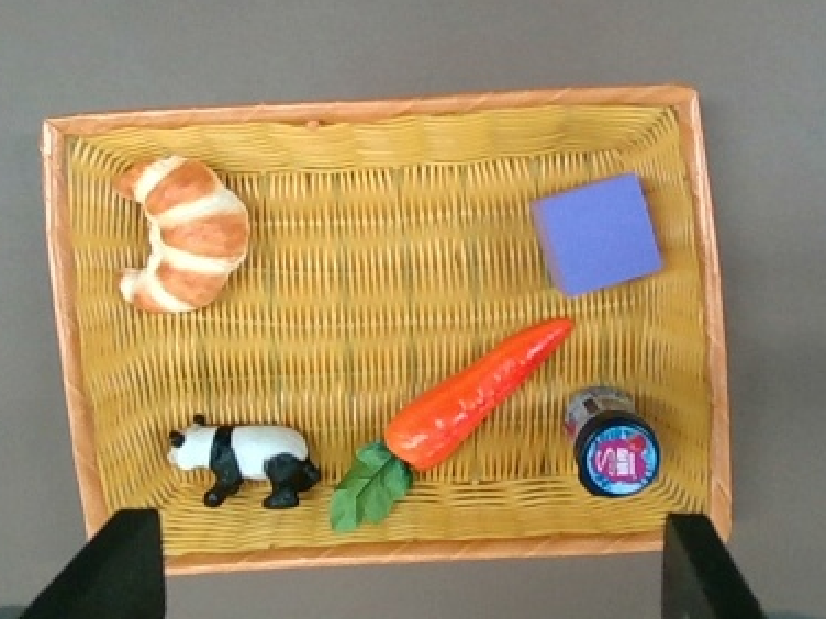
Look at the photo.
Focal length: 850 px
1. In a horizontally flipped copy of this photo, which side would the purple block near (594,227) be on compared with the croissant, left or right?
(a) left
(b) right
(a) left
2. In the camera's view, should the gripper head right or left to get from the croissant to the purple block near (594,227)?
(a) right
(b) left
(a) right
